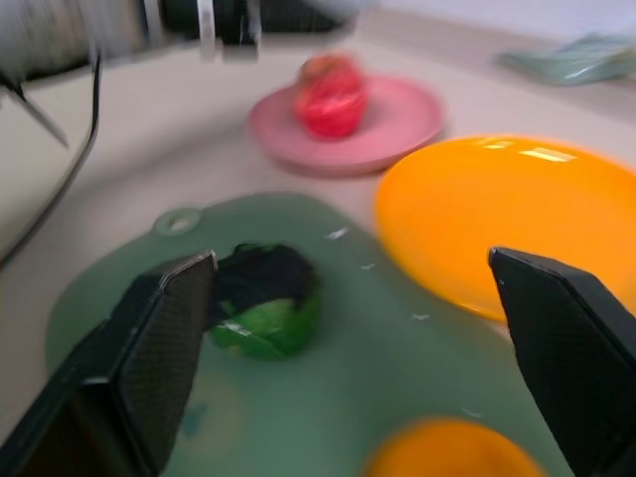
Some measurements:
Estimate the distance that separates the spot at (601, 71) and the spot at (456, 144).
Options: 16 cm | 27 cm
27 cm
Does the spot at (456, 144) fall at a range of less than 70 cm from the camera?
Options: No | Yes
Yes
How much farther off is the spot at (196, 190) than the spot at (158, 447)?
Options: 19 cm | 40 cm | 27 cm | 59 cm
27 cm
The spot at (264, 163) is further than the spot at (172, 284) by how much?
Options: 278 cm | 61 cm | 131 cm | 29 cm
29 cm
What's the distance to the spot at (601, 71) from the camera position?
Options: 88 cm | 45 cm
45 cm
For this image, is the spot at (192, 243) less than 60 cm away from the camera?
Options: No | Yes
Yes
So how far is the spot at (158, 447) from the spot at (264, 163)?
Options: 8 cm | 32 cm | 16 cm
32 cm
